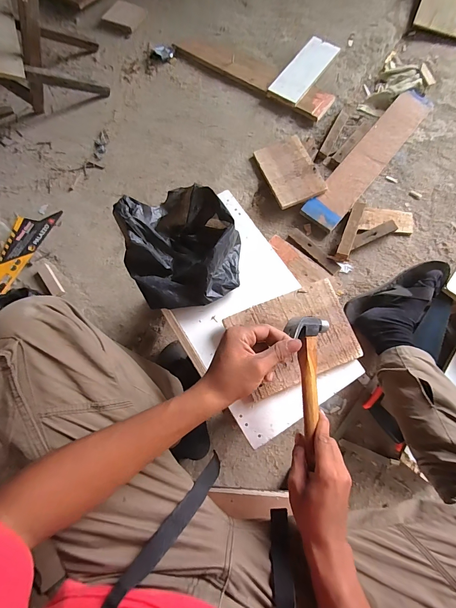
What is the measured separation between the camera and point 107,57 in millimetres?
1019

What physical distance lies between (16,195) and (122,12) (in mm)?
776

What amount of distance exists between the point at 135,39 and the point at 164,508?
1.355 m

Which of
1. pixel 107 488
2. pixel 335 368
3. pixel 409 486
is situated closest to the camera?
pixel 107 488

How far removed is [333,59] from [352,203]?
0.486m

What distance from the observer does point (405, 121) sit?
89.9cm

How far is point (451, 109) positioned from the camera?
937 millimetres

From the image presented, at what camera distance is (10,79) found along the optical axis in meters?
0.886

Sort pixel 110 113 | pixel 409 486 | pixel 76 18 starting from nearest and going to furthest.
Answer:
pixel 409 486, pixel 110 113, pixel 76 18

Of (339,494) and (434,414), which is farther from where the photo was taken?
(434,414)

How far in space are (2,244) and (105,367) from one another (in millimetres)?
676

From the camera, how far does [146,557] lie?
0.341 metres

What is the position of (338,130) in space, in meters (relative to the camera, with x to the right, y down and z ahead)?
(0.340, -0.532, 0.918)

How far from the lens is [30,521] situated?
27.7cm

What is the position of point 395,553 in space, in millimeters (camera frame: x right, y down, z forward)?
(213, 317, 379)

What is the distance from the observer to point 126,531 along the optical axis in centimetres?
36.4

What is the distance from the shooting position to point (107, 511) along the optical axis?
0.365m

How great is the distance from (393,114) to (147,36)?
0.862 m

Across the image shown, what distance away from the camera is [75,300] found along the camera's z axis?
2.557 ft

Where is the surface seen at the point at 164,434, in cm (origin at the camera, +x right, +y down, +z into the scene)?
(-7.1, 14.4, 33.1)

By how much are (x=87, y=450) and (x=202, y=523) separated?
19.4 centimetres

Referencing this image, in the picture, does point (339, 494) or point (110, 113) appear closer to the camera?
point (339, 494)
